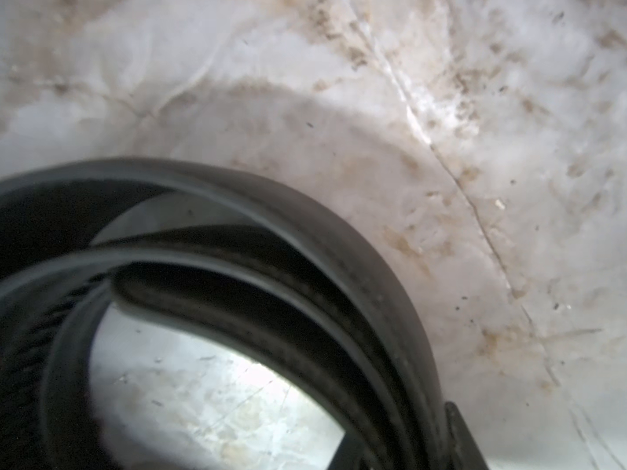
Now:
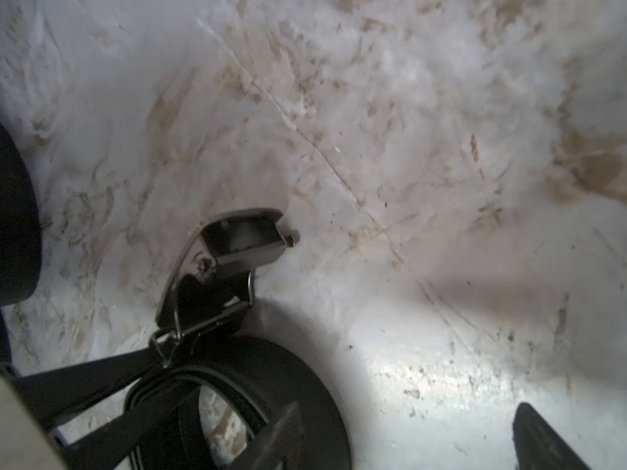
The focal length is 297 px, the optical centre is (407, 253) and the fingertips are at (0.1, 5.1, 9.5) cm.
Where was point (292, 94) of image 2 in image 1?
[439, 84]
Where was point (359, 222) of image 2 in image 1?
[507, 319]
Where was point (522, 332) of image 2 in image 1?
out of view
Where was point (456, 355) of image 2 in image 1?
out of view
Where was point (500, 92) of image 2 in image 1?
out of view
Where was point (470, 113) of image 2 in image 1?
out of view
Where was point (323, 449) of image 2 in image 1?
out of view
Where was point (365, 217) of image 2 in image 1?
[519, 315]
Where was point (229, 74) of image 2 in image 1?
out of view
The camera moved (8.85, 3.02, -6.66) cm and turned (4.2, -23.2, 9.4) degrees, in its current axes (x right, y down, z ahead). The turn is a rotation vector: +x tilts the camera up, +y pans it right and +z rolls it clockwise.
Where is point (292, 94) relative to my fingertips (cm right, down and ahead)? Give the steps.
Same point in image 1: (439, 84)
Lens distortion: small
With the camera's turn undone = (439, 84) rotated by (-4.2, 23.2, -9.4) degrees = (538, 81)
Shift in x = 538 - 292 = 246 px
Pixels from centre = 538 - 407 = 131 px
Depth = (focal length × move right - pixels from centre × move ahead) / shift = (297 × 8.85 - 131 × (-6.66)) / 246 = (2628.45 - (-872.46)) / 246 = 3500.91 / 246 = 14.2 cm
Right of the camera ≈ -5.5 cm
Down from the camera ≈ -7.1 cm
From the fingertips = (right, down, depth) - fingertips = (-5.5, -7.1, 14.2) - (0.1, 5.1, 9.5) = (-5.6, -12.2, 4.7) cm
Would the fingertips close on that exact spot? no
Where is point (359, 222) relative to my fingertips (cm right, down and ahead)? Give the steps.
Same point in image 1: (507, 319)
Lens distortion: small
With the camera's turn undone = (507, 319) rotated by (-4.2, 23.2, -9.4) degrees = (693, 330)
Shift in x = 693 - 359 = 334 px
Pixels from centre = 693 - 407 = 286 px
Depth = (focal length × move right - pixels from centre × move ahead) / shift = (297 × 8.85 - 286 × (-6.66)) / 334 = (2628.45 - (-1904.76)) / 334 = 4533.21 / 334 = 13.6 cm
Right of the camera = (x - centre x) × depth / focal length = (359 - 407) × 13.6 / 297 = -2.2 cm
Down from the camera = (y - centre y) × depth / focal length = (222 - 253) × 13.6 / 297 = -1.4 cm
From the fingertips = (right, down, depth) - fingertips = (-2.2, -1.4, 13.6) - (0.1, 5.1, 9.5) = (-2.3, -6.5, 4.1) cm
Would the fingertips close on that exact spot? no
